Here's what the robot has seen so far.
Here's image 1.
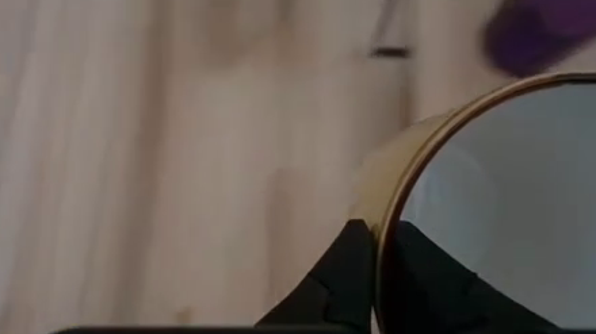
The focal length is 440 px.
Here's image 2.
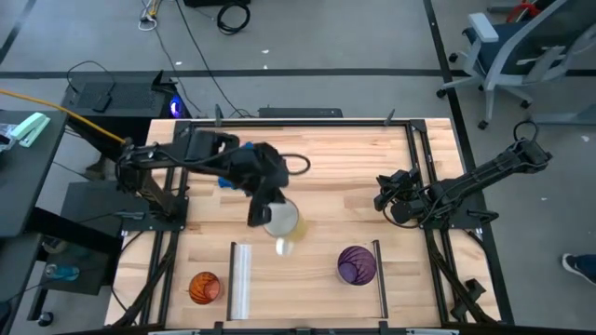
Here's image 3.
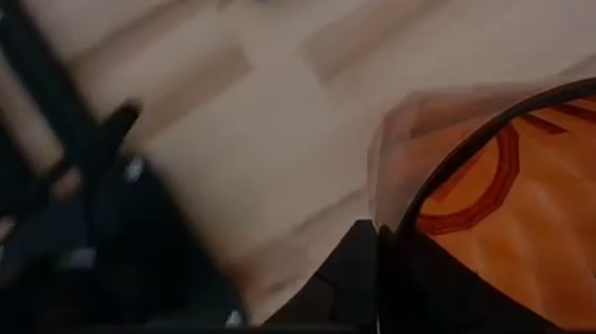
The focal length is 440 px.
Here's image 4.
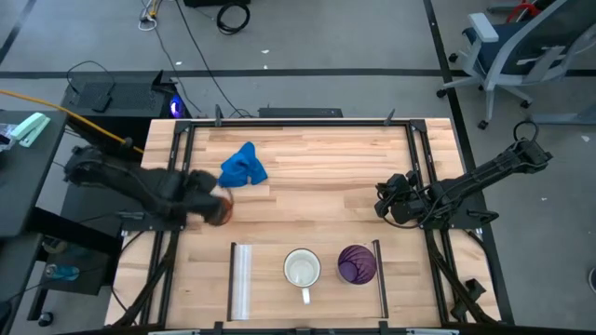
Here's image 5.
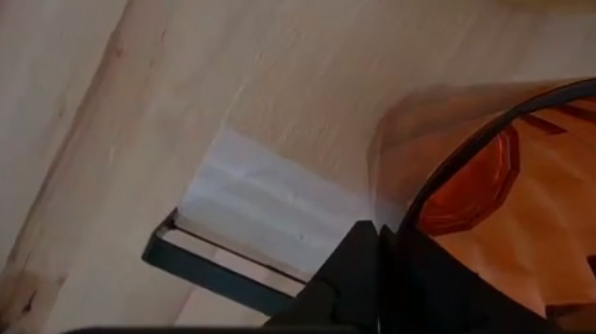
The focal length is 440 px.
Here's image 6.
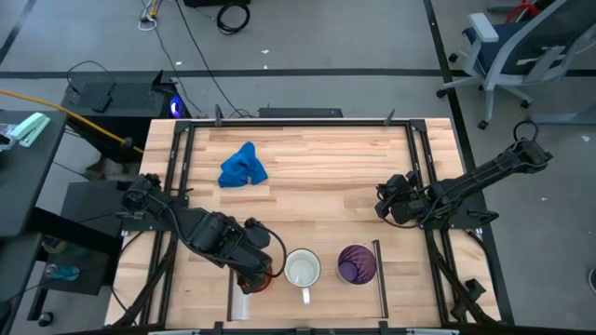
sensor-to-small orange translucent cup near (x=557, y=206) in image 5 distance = 12.9 cm
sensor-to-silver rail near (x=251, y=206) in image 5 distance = 19.4 cm
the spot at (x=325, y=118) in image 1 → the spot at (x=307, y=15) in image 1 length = 12.1 cm
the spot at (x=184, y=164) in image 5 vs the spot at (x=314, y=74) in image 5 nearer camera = the spot at (x=314, y=74) in image 5
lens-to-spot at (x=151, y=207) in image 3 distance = 28.2 cm
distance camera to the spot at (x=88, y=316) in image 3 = 21.1 cm
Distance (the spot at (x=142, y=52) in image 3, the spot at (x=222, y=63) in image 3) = 5.2 cm
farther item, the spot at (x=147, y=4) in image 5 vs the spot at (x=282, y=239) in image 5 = the spot at (x=147, y=4) in image 5
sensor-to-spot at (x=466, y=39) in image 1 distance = 48.4 cm
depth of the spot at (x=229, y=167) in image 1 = 44.1 cm
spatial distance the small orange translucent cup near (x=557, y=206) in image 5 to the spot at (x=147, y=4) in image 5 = 29.6 cm
